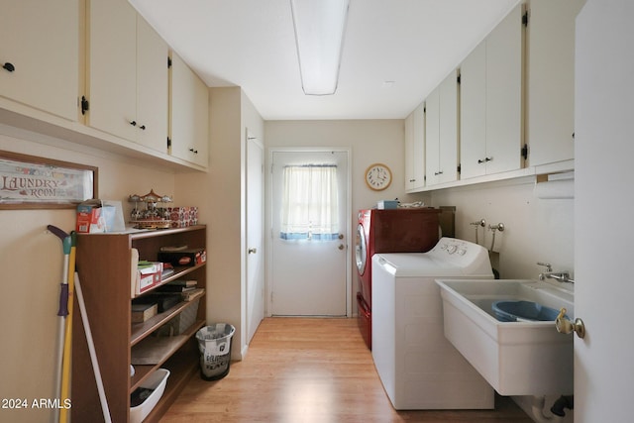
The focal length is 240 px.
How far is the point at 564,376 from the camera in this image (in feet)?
3.23

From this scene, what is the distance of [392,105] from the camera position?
8.39 feet

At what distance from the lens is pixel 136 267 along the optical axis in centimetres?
128

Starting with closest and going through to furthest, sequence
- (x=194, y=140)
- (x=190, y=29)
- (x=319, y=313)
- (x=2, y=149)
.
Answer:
(x=2, y=149) → (x=190, y=29) → (x=194, y=140) → (x=319, y=313)

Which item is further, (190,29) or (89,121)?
(190,29)

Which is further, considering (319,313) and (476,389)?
(319,313)

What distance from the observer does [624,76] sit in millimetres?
663

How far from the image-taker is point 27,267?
1073 millimetres

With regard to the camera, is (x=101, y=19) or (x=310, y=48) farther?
(x=310, y=48)

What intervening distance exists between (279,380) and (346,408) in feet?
1.82

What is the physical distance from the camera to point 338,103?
97.6 inches

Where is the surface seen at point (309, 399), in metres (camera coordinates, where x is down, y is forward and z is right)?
(1.34, 1.70, -0.05)

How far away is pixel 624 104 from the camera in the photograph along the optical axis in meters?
0.66

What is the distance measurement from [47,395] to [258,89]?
238 centimetres

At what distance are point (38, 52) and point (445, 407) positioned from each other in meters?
2.73

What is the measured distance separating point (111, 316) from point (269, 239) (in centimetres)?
182

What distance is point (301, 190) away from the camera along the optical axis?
116 inches

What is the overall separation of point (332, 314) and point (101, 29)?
305cm

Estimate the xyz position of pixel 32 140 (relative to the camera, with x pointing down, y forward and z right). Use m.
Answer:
(-0.32, 1.08, -1.29)

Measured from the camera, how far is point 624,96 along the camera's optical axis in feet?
2.17

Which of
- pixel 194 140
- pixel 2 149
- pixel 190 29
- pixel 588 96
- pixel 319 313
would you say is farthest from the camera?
pixel 319 313

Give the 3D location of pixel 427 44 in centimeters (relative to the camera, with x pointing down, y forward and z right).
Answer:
(-111, 158, 73)

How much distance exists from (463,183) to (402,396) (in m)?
1.54
